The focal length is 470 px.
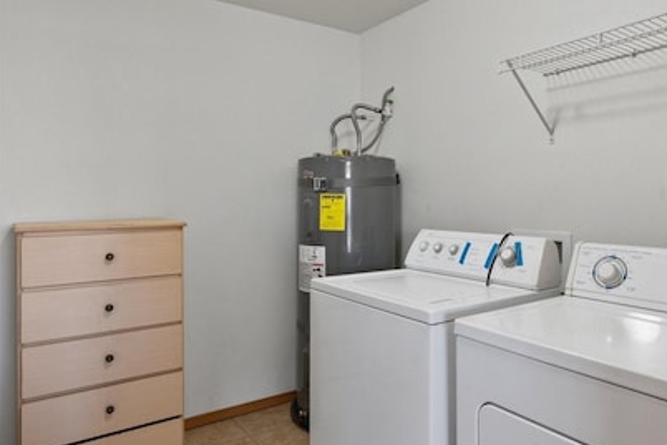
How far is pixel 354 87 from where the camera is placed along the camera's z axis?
3019mm

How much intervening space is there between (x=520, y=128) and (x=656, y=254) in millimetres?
865

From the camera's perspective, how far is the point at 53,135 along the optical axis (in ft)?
7.08

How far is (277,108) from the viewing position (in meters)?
2.74

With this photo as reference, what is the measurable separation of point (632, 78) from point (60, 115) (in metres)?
2.39

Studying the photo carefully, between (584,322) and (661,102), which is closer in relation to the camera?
(584,322)

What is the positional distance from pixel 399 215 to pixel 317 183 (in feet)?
1.83

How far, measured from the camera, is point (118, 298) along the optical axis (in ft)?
6.38

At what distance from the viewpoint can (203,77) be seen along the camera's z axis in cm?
251

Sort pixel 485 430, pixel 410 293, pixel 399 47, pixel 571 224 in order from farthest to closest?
pixel 399 47, pixel 571 224, pixel 410 293, pixel 485 430

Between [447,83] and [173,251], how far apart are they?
1563 mm

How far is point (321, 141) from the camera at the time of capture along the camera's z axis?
2.89m

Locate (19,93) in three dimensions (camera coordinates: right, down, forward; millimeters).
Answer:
(-1365, -565, 2085)

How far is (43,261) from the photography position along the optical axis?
5.90ft

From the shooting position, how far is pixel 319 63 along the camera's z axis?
113 inches

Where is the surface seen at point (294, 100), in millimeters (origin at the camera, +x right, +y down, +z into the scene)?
(-228, -736, 2789)

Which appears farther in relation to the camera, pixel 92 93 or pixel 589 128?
pixel 92 93

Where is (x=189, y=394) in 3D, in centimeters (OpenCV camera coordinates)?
(-75, 90, 251)

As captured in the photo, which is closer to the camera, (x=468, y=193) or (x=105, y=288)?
(x=105, y=288)

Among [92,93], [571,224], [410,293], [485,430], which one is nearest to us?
[485,430]

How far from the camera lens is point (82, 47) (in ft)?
7.22

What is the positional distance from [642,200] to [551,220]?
356 millimetres

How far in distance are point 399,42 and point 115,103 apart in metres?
1.56
